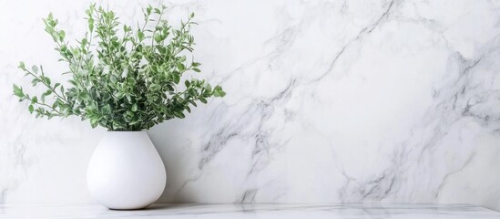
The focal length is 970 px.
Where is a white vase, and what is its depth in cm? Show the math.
Position in the image: (126, 171)
Endpoints: (120, 131), (131, 209)
Size in pixels = √((131 - 120)² + (209 - 131)²) = 79 px
True size ≈ 14.3 cm
Distance = focal length × true size / size in pixels = 970 × 14.3 / 79 = 175.6 cm
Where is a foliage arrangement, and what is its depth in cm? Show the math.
Position in the image: (121, 72)
Endpoints: (14, 85), (198, 65)
Size in pixels = √((198 - 14)² + (85 - 65)²) = 185 px
True size ≈ 34.0 cm
Distance = focal length × true size / size in pixels = 970 × 34.0 / 185 = 178.3 cm
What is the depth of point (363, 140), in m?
1.875
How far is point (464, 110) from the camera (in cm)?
187.0
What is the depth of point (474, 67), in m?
1.869
